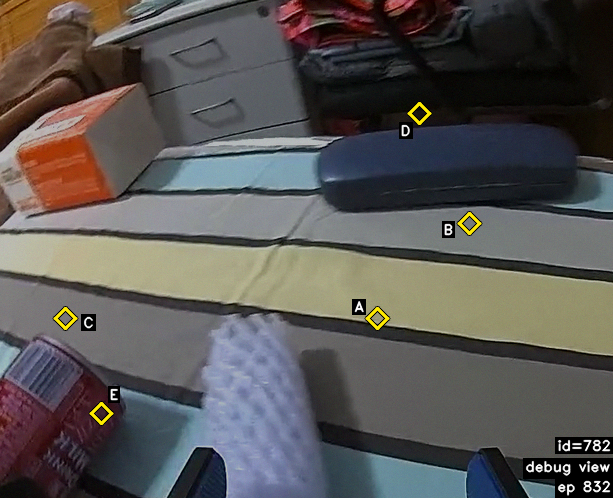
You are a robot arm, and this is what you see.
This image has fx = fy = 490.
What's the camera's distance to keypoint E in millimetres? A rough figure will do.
around 166 millimetres
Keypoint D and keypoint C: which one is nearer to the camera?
keypoint C
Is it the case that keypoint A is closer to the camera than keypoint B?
yes
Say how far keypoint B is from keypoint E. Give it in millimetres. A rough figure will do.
around 193 millimetres
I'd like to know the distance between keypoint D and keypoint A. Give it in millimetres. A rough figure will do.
around 604 millimetres
